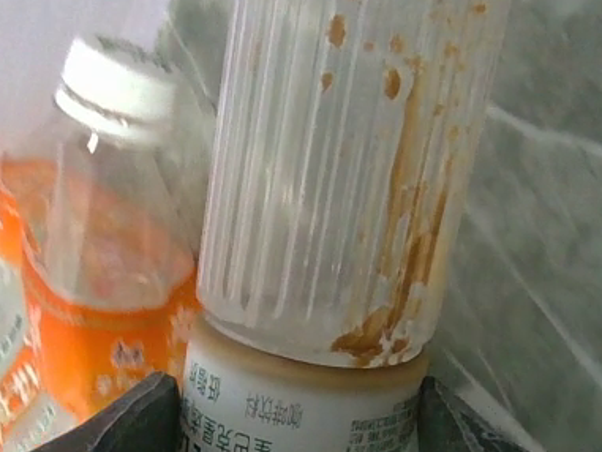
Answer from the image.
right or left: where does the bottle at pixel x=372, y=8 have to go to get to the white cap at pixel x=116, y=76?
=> left
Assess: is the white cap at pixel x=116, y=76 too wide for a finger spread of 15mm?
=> yes
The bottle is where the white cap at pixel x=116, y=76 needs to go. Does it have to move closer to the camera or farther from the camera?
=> closer
